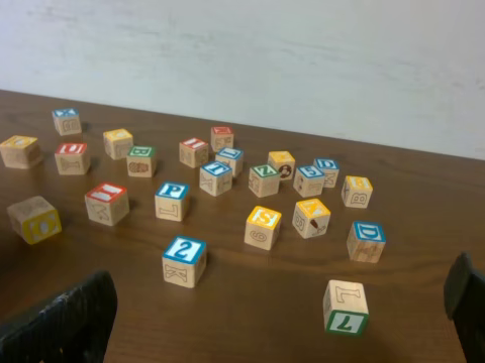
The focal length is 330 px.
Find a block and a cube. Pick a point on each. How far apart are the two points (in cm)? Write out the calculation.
Block: at (32, 213), depth ~ 29.9 cm
Cube: at (345, 296), depth ~ 26.7 cm
Difference in the image plane ~ 28.8 cm
Depth difference = 29.9 - 26.7 = 3.2 cm
Total distance = sqrt(difference in the image plane**2 + depth difference**2) = sqrt(28.8**2 + 3.2**2) = 29.0 cm
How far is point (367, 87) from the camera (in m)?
0.577
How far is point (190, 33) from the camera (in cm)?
54.3
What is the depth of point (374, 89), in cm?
57.8
